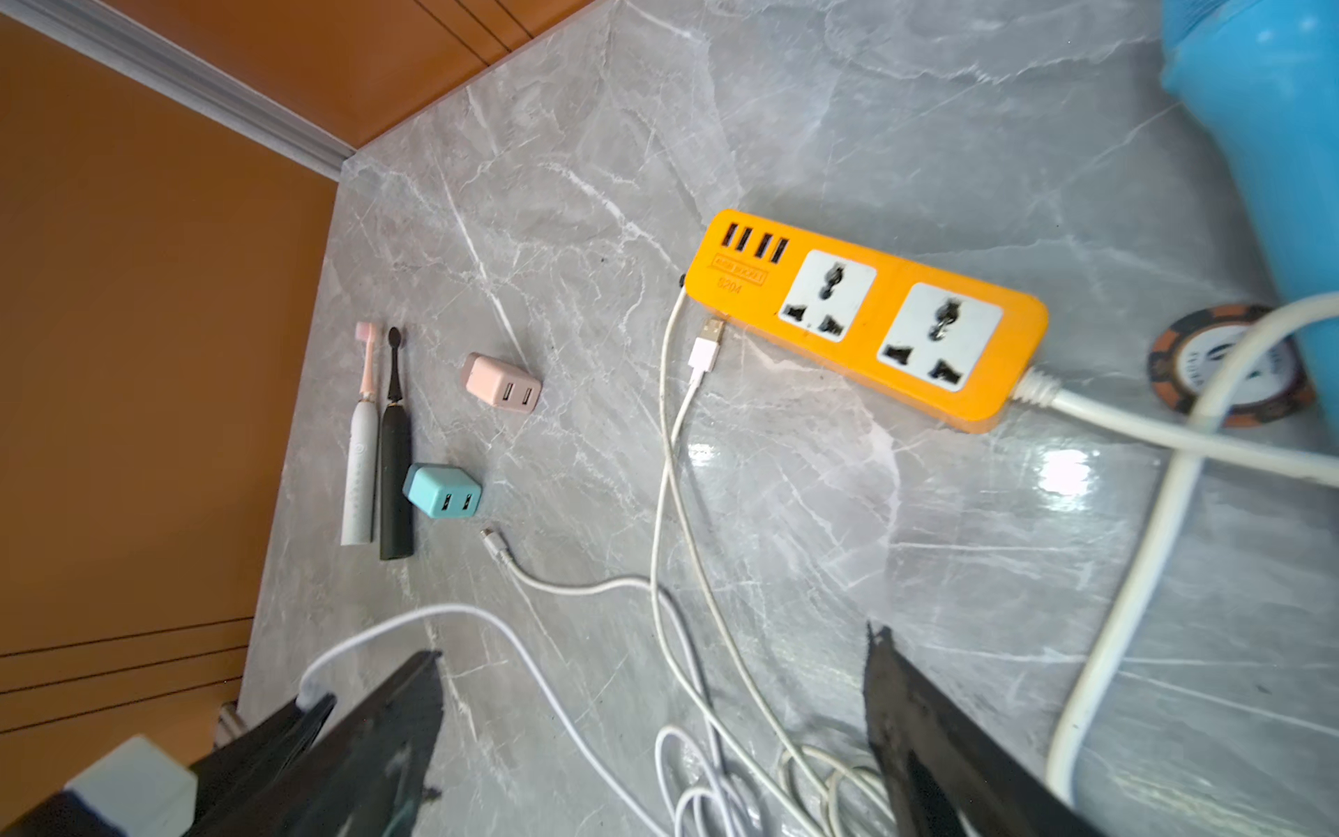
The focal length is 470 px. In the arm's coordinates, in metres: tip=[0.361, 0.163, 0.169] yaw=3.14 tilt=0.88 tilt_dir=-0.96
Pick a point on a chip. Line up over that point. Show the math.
Chip: at (1173, 370)
Spot straight below the gripper: (846, 589)
Offset right in the image: about 0.119 m
Offset up in the image: about 0.080 m
Image right, in the arm's axes = (cos(yaw), sin(yaw)) = (cos(3.14), sin(3.14)) = (-1.000, 0.002)
Image up, in the arm's axes = (-sin(yaw), cos(yaw)) = (-0.002, -1.000)
Move = offset right * image right + offset up * image up = 0.119 * (-1.000, 0.002) + 0.080 * (-0.002, -1.000) = (-0.119, -0.080) m
New position = tip + move = (0.361, 0.163) + (-0.119, -0.080) = (0.242, 0.083) m
Distance to move = sqrt((-0.119)^2 + (-0.080)^2) = 0.143 m
Lined up before moving (within 0.02 m)? 0.143 >= 0.02, so no
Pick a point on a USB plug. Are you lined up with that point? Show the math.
USB plug: at (705, 347)
Spot straight below the gripper: (846, 589)
Offset right in the image: about -0.069 m
Offset up in the image: about 0.123 m
Image right, in the arm's axes = (cos(yaw), sin(yaw)) = (cos(3.14), sin(3.14)) = (-1.000, 0.002)
Image up, in the arm's axes = (-sin(yaw), cos(yaw)) = (-0.002, -1.000)
Move = offset right * image right + offset up * image up = -0.069 * (-1.000, 0.002) + 0.123 * (-0.002, -1.000) = (0.069, -0.123) m
New position = tip + move = (0.361, 0.163) + (0.069, -0.123) = (0.430, 0.040) m
Distance to move = sqrt(0.069^2 + (-0.123)^2) = 0.141 m
Lined up (within 0.02 m)? 0.141 >= 0.02, so no
